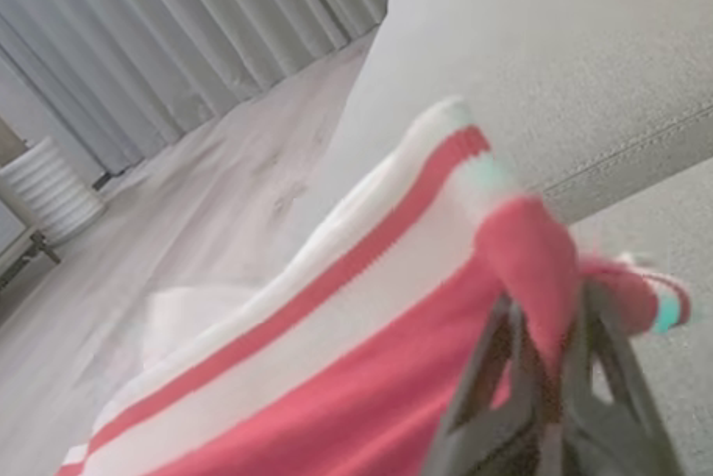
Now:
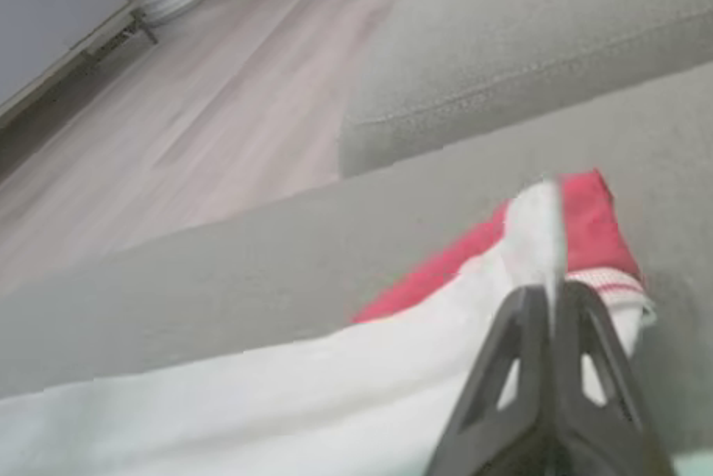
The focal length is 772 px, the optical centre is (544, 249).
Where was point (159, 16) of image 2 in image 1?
[60, 235]
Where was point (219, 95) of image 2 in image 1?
[133, 304]
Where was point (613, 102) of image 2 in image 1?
hidden
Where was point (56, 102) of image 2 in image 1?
out of view
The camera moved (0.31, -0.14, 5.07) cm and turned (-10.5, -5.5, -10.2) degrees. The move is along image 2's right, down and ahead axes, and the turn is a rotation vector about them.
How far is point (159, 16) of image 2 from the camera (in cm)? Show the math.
In image 1: (60, 235)
Lens distortion: small
Corrected for the turn = (60, 235) rotated by (10.5, 5.5, 10.2) degrees = (167, 19)
Disparity in x = 167 - 159 = 8 px, too small to triangulate
Depth: about 301.5 cm
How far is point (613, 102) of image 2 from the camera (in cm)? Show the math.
In image 1: hidden, so can't triangulate
Depth: about 31.9 cm
